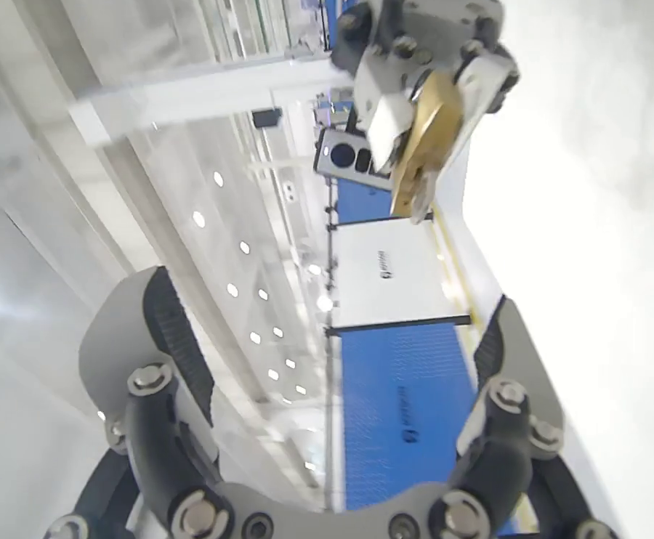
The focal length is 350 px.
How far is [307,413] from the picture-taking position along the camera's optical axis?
576.5 cm

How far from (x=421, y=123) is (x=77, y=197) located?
15.124 feet

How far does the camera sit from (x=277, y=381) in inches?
246.80

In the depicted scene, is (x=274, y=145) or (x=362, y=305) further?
(x=274, y=145)

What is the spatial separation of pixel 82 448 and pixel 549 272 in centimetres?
459.5

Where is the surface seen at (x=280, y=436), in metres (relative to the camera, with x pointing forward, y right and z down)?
(5.654, -0.785, 2.787)

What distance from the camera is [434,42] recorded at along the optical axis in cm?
14.7

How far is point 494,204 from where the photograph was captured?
0.576m

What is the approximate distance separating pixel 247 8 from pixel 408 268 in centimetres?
447.4

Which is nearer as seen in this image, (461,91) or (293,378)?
(461,91)

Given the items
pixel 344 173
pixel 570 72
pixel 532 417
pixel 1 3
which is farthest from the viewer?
pixel 1 3

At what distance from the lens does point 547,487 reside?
69 mm

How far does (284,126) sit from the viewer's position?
5.348m

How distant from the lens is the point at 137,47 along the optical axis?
421.2cm

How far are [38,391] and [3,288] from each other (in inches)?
38.55

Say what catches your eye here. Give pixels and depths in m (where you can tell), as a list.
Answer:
- lock (425,154): 0.122 m
- key (419,208)

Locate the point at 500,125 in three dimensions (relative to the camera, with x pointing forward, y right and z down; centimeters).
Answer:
(52.8, 26.7, -22.3)

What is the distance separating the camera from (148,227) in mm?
4479
